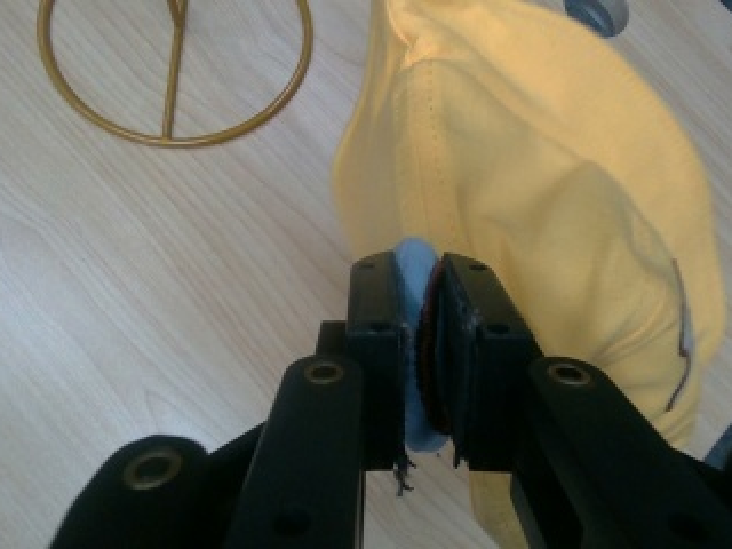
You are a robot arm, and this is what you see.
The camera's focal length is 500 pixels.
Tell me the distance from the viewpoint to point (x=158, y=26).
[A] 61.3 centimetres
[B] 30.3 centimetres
[B] 30.3 centimetres
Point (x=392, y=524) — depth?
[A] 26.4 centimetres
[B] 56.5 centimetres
[A] 26.4 centimetres
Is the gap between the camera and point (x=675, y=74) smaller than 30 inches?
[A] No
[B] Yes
[B] Yes
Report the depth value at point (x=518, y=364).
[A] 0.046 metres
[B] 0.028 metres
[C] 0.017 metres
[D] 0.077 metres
[D] 0.077 metres
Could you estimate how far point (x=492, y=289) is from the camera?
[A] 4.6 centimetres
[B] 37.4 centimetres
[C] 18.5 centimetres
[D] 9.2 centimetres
[D] 9.2 centimetres
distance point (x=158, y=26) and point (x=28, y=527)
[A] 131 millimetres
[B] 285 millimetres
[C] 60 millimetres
[B] 285 millimetres
